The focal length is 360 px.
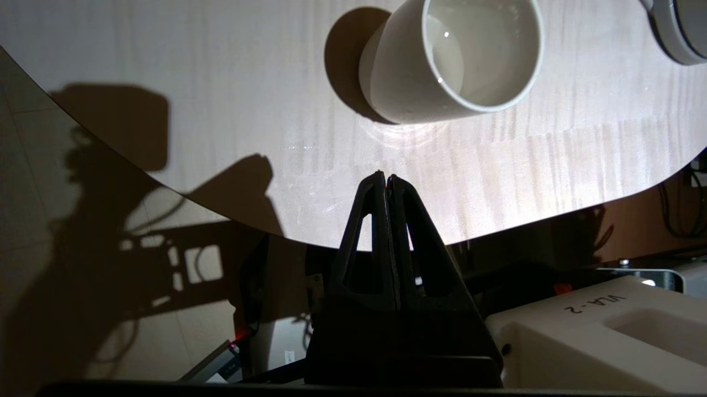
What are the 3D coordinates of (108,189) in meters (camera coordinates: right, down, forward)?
(-0.599, -0.034, 0.877)

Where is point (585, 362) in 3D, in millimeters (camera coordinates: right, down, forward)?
(165, 113, 252)

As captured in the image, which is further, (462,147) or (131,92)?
(462,147)

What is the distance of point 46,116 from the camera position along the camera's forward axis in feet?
2.681

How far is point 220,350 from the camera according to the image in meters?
1.013

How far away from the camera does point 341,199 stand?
0.890 ft

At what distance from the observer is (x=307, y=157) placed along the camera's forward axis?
260 mm

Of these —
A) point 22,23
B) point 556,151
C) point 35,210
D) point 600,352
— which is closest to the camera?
point 22,23

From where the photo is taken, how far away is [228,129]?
0.792ft

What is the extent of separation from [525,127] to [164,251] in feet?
3.008

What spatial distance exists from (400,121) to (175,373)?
3.497 feet

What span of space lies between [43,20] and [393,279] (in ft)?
0.812

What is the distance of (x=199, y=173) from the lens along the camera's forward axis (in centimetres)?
23.8

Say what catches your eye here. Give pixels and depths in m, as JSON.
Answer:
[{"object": "small white handleless cup", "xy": [453, 61], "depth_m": 0.248}]

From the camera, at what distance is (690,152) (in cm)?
39.3

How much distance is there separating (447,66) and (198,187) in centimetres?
19.0

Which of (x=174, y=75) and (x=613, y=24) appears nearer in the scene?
(x=174, y=75)

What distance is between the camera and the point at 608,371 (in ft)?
0.777
